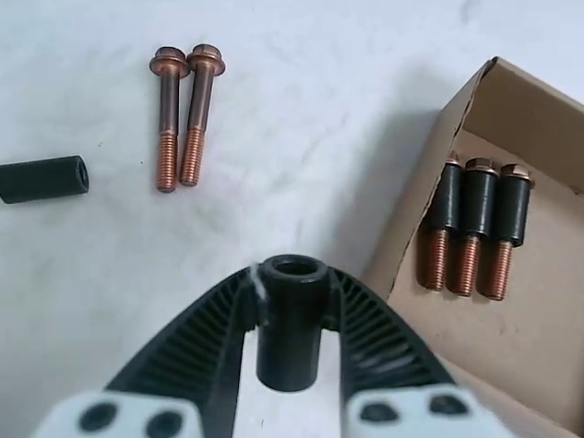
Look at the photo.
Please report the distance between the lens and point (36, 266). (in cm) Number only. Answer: 19.5
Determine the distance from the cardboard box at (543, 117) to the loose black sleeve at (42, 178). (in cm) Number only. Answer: 25.0
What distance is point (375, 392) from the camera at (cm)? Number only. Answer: 8.0
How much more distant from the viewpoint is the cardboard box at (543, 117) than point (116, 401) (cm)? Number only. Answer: 14.2
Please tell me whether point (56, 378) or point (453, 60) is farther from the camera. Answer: point (453, 60)
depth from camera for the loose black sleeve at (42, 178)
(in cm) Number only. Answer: 19.0
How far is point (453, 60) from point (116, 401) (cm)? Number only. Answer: 27.7
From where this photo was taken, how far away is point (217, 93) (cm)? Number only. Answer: 23.6
